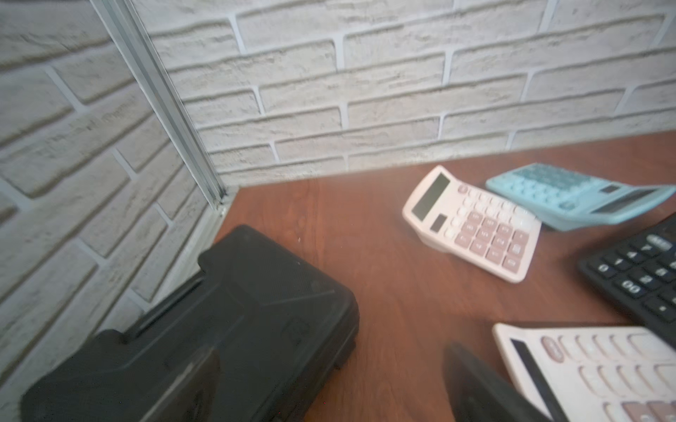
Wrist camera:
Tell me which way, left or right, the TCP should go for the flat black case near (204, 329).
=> For the flat black case near (204, 329), it's left.
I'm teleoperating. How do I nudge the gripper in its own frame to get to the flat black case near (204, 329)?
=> It's 4.5 inches to the left, 3.5 inches down and 3.3 inches forward.
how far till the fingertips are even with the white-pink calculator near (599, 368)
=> Looks like 2.1 inches.
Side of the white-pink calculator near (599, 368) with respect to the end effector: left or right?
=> Right, no doubt.
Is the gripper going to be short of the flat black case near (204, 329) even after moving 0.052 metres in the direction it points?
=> yes
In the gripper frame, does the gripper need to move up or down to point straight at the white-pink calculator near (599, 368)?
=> The gripper should go down.
